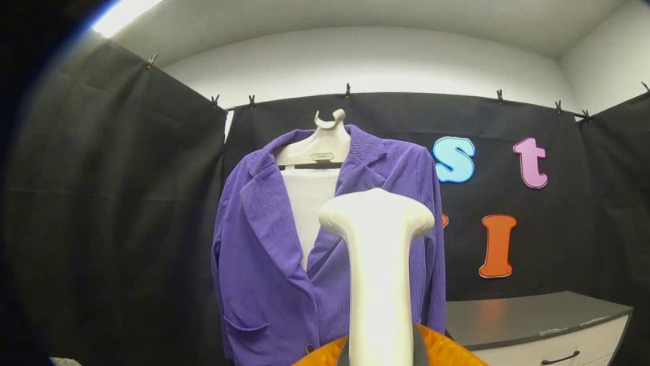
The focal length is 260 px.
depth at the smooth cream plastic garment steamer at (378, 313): 10 centimeters
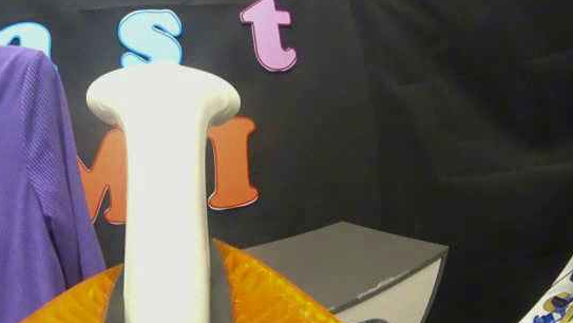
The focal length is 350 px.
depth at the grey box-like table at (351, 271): 59 centimeters
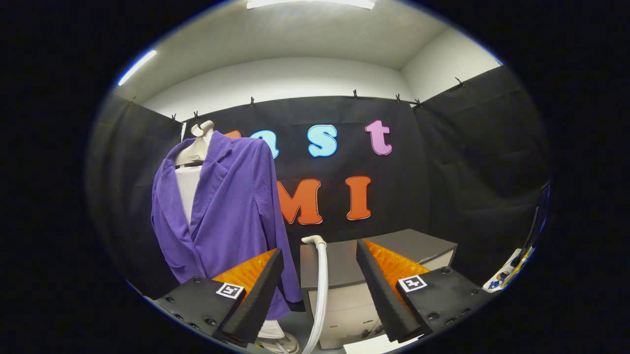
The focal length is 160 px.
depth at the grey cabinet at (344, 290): 33 centimeters
